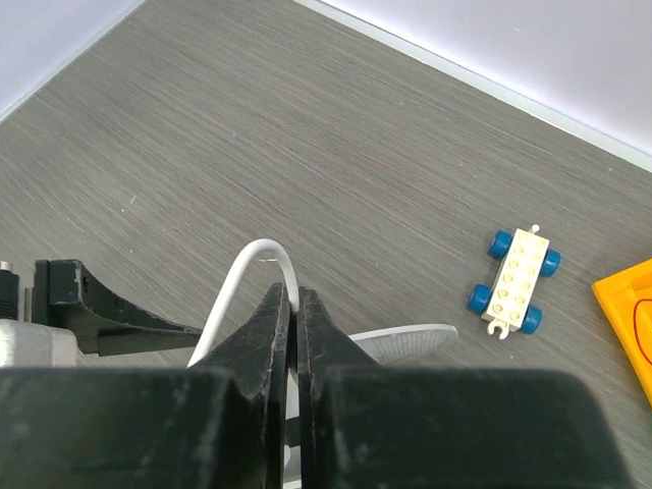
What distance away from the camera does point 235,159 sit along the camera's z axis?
52.5 centimetres

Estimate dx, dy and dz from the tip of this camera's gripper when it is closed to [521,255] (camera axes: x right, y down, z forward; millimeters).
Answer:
(198, -7, 283)

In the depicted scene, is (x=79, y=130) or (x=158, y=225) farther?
(x=79, y=130)

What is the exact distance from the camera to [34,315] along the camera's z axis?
17.2 centimetres

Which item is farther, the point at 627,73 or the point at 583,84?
the point at 583,84

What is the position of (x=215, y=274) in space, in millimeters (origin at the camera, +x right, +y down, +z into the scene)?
(-119, 32, 467)

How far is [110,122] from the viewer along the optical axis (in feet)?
1.827

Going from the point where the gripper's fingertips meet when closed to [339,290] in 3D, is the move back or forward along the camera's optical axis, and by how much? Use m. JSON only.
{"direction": "forward", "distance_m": 0.306}

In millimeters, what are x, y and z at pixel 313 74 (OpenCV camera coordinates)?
(-17, -220, 572)

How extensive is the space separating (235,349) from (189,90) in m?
0.557

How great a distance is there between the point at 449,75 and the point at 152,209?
0.401 m

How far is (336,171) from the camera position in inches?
20.15

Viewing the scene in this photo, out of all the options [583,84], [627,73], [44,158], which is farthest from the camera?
[44,158]

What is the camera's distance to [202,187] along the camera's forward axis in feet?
1.677

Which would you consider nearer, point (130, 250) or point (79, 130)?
point (130, 250)

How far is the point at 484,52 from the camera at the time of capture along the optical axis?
547 mm

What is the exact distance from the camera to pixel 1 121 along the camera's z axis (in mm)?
565

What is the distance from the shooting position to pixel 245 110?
0.553 m

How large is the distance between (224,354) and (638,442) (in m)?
0.445

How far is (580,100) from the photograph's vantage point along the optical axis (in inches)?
20.33

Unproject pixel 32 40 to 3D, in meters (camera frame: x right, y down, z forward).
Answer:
(-0.426, -0.296, 0.610)

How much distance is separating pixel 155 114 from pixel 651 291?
586 millimetres

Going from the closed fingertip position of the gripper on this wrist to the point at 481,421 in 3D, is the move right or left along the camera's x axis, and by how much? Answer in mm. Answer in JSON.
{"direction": "right", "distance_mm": 23}

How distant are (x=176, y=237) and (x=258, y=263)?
0.100m

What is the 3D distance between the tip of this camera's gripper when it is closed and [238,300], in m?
0.319

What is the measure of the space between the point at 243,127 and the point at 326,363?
501mm

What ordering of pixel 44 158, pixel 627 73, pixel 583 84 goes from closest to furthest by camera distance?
pixel 627 73 < pixel 583 84 < pixel 44 158
